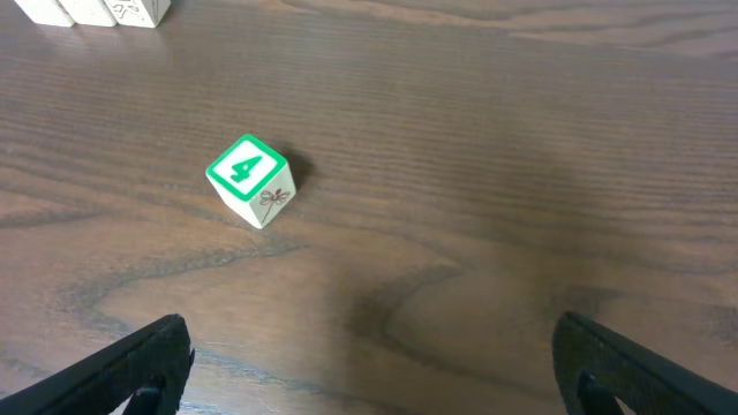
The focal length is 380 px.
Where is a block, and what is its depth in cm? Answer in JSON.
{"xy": [249, 176], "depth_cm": 17.7}
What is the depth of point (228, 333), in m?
0.173
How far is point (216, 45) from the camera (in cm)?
25.8
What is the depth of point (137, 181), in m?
0.209
